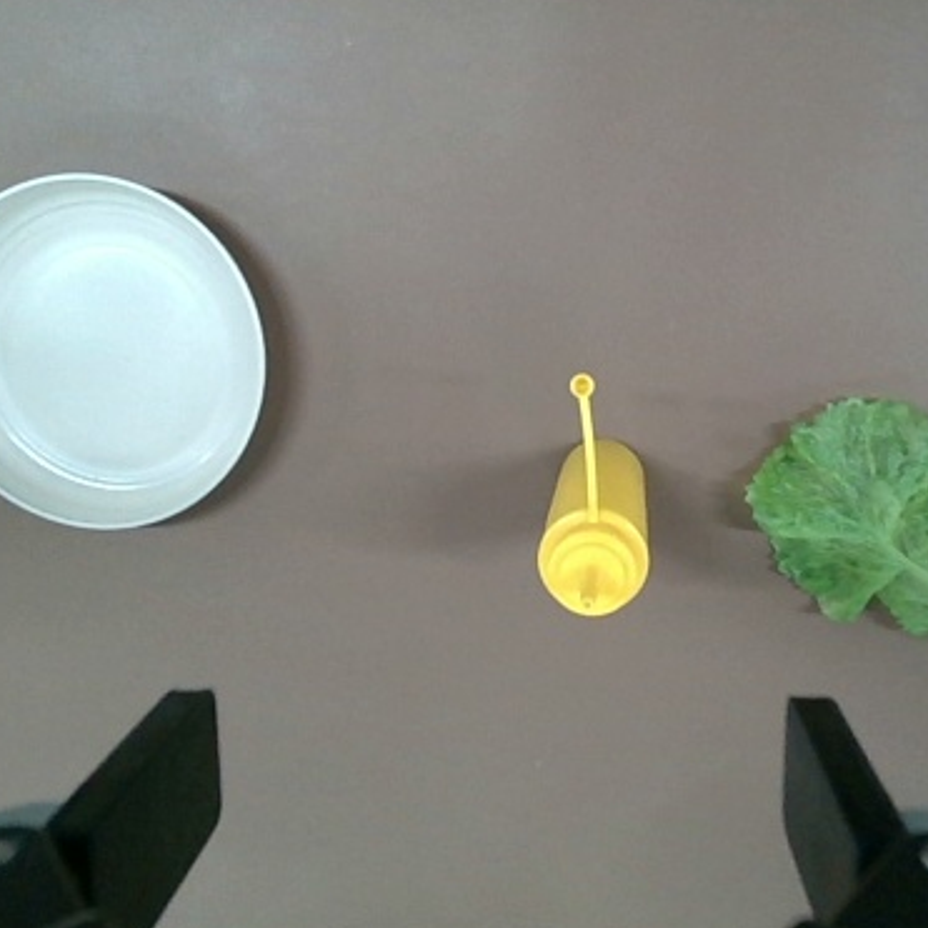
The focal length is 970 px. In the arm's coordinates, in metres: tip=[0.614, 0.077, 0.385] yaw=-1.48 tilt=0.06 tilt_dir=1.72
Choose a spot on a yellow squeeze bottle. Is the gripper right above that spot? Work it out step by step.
Yellow squeeze bottle: at (594, 549)
Spot straight below the gripper: (586, 397)
Error right in the picture ~ 0.007 m
Error up in the picture ~ -0.045 m
Picture right, in the arm's axes = (cos(yaw), sin(yaw)) = (cos(-1.48), sin(-1.48)) = (0.091, -0.996)
Picture up, in the arm's axes = (-sin(yaw), cos(yaw)) = (0.996, 0.091)
Move = error right * picture right + error up * picture up = 0.007 * (0.091, -0.996) + (-0.045) * (0.996, 0.091) = (-0.044, -0.011) m
Goal = tip + move = (0.614, 0.077) + (-0.044, -0.011) = (0.570, 0.066) m
Length of the move = sqrt((-0.044)**2 + (-0.011)**2) = 0.045 m
Lined up (within 0.02 m)? 0.045 >= 0.02, so no
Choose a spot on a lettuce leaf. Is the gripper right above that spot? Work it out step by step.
Lettuce leaf: at (854, 499)
Spot straight below the gripper: (586, 397)
Error right in the picture ~ 0.144 m
Error up in the picture ~ -0.057 m
Picture right, in the arm's axes = (cos(yaw), sin(yaw)) = (cos(-1.48), sin(-1.48)) = (0.091, -0.996)
Picture up, in the arm's axes = (-sin(yaw), cos(yaw)) = (0.996, 0.091)
Move = error right * picture right + error up * picture up = 0.144 * (0.091, -0.996) + (-0.057) * (0.996, 0.091) = (-0.044, -0.149) m
Goal = tip + move = (0.614, 0.077) + (-0.044, -0.149) = (0.570, -0.072) m
Length of the move = sqrt((-0.044)**2 + (-0.149)**2) = 0.155 m
Lined up (within 0.02 m)? 0.155 >= 0.02, so no
